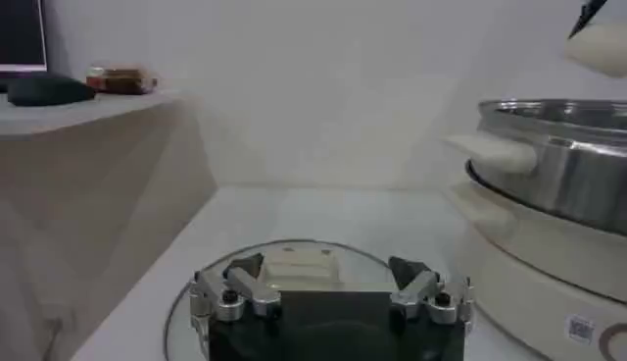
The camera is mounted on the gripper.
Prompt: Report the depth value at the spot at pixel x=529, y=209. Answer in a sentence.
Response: Looking through the camera, the spot at pixel x=529, y=209 is about 28.4 centimeters away.

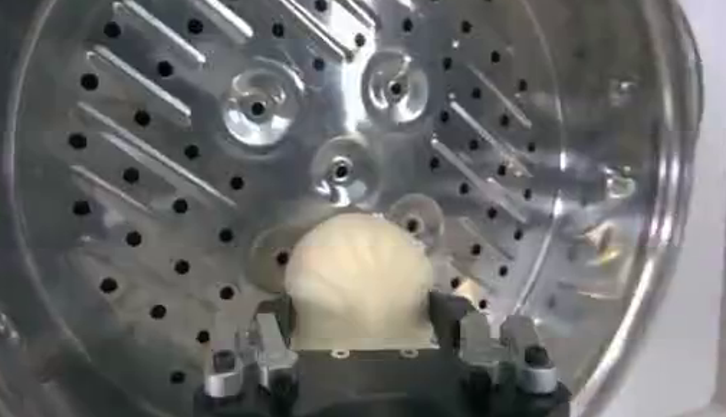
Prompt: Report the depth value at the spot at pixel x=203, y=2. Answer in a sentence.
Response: Looking through the camera, the spot at pixel x=203, y=2 is about 19.7 centimeters away.

